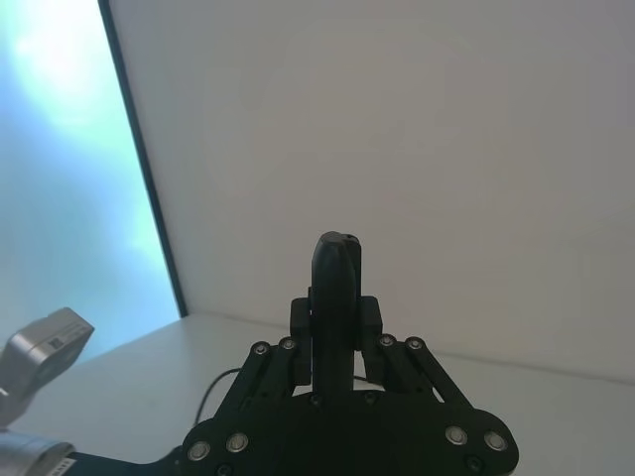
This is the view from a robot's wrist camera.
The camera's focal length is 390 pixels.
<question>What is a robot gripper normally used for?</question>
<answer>It is used for grasping, holding and moving objects.</answer>
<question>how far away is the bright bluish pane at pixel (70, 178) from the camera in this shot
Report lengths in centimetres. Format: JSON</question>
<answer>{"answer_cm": 83.8}</answer>
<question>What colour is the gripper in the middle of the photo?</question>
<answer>Black</answer>
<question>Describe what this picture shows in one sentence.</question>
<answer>A dark robot gripper with its fingers together points towards a plain pale wall and surface, with a glowing bluish panel on the left and a silvery device at the lower left.</answer>
